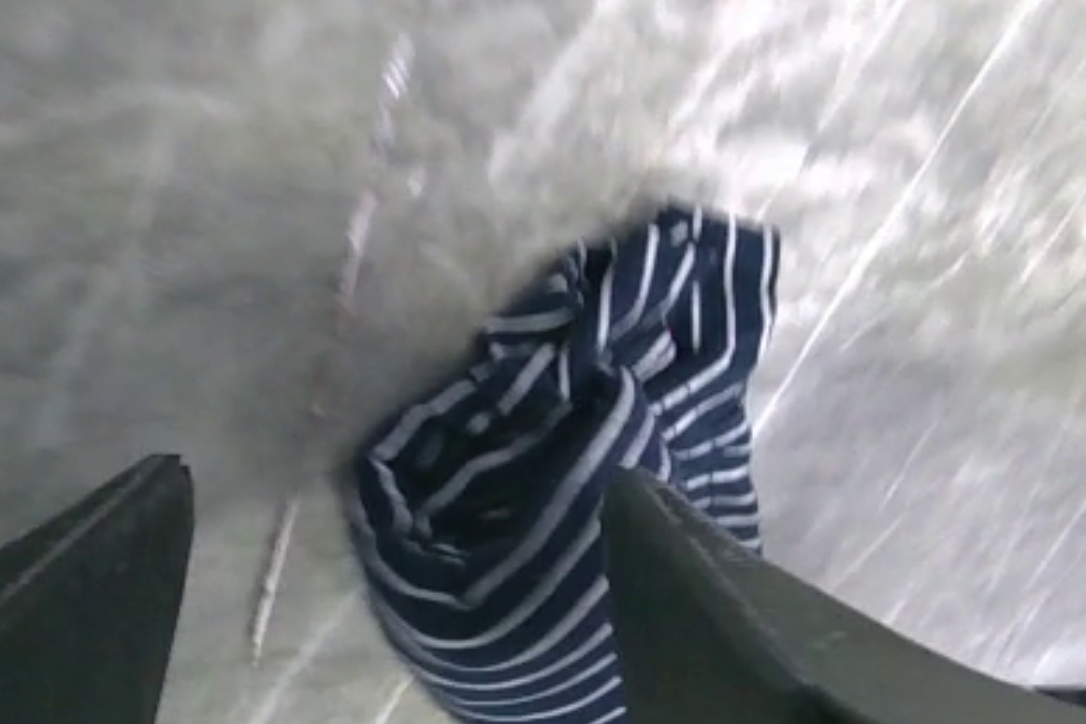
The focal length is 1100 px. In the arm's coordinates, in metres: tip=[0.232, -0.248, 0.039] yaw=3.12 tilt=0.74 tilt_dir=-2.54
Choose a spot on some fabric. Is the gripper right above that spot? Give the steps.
Fabric: at (615, 369)
Spot straight below the gripper: (290, 399)
Error right in the image ≈ 0.052 m
Error up in the image ≈ -0.002 m
Image right, in the arm's axes = (cos(yaw), sin(yaw)) = (cos(3.12), sin(3.12)) = (-1.000, 0.022)
Image up, in the arm's axes = (-sin(yaw), cos(yaw)) = (-0.022, -1.000)
Move = error right × image right + error up × image up = 0.052 × (-1.000, 0.022) + (-0.002) × (-0.022, -1.000) = (-0.052, 0.003) m
New position = tip + move = (0.232, -0.248) + (-0.052, 0.003) = (0.180, -0.245) m
Length of the move = √((-0.052)² + 0.003²) = 0.052 m
Lined up (within 0.02 m)? 0.052 ≥ 0.02, so no
